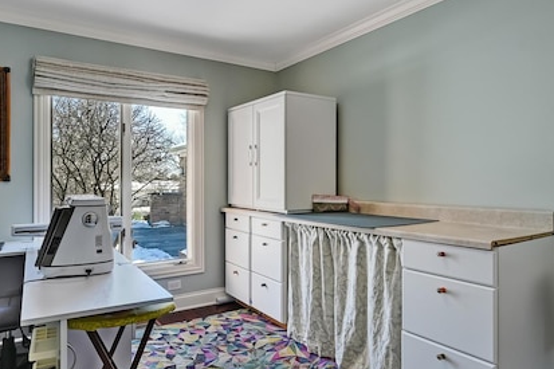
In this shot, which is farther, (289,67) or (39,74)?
(289,67)

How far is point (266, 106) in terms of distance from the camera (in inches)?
142

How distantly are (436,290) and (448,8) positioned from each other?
6.31 feet

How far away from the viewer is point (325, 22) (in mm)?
3470

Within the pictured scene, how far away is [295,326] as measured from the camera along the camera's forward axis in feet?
10.1

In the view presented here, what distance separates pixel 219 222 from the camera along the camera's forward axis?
410 centimetres

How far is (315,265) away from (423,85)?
151 centimetres

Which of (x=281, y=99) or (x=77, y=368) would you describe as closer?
(x=77, y=368)

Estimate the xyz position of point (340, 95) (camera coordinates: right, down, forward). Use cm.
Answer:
(55, -78, 374)

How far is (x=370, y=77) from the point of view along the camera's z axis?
3445mm

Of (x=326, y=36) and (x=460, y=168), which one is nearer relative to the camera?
(x=460, y=168)

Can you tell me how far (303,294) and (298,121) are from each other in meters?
1.44

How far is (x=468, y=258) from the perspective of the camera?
196 cm

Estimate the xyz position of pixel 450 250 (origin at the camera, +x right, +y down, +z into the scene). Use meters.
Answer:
(0.85, 0.34, 2.05)

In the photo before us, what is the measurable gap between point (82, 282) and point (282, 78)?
330 centimetres

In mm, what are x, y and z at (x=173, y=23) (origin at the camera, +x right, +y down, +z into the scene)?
(-869, -1323, 3378)

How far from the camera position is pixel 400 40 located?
3211 mm

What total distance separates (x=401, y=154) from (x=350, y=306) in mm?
1253

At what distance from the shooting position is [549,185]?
92.7 inches

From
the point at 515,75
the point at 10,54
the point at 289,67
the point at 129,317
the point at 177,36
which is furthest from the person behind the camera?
the point at 289,67

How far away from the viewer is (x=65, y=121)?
3.29 m

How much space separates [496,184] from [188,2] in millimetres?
2449

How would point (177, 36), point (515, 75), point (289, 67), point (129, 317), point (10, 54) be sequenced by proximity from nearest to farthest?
point (129, 317)
point (515, 75)
point (10, 54)
point (177, 36)
point (289, 67)
